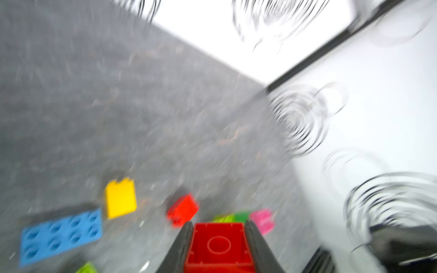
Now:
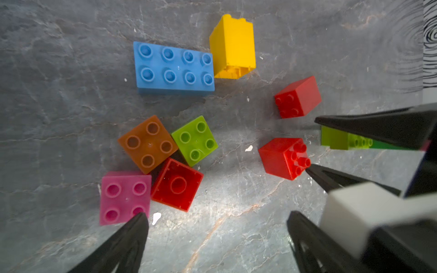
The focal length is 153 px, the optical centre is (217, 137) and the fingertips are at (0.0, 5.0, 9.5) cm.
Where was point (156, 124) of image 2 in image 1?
out of view
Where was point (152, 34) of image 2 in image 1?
[47, 206]
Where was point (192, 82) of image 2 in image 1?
[77, 240]
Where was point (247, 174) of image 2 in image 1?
out of view
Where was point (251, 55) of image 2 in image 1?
[131, 202]
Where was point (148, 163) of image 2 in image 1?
out of view
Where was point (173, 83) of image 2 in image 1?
[58, 249]
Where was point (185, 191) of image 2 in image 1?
out of view
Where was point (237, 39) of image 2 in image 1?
[118, 197]
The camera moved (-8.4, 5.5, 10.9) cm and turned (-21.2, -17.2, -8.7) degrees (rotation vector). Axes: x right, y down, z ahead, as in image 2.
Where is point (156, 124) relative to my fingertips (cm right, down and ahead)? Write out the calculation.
Same point in image 1: out of view, so can't triangulate
Estimated depth ≈ 11.5 cm
Right of the camera = (x - centre x) × depth / focal length = (156 - 217) × 11.5 / 153 = -4.6 cm
Down from the camera = (y - centre y) × depth / focal length = (124 - 137) × 11.5 / 153 = -1.0 cm
Offset = (right, down, depth) - fingertips = (-4.6, -1.0, 11.5) - (0.0, 5.0, 9.5) = (-4.6, -6.0, 2.0) cm
Between the fingers? no
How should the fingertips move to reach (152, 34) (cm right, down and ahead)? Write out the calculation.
Same point in image 1: (47, 206)
Lens distortion: small, but non-square pixels can throw off triangulation
Estimated depth ≈ 13.4 cm
Right of the camera ≈ -5.7 cm
Down from the camera ≈ -8.5 cm
Offset = (right, down, depth) - fingertips = (-5.7, -8.5, 13.4) - (0.0, 5.0, 9.5) = (-5.7, -13.5, 3.9) cm
Between the fingers? no
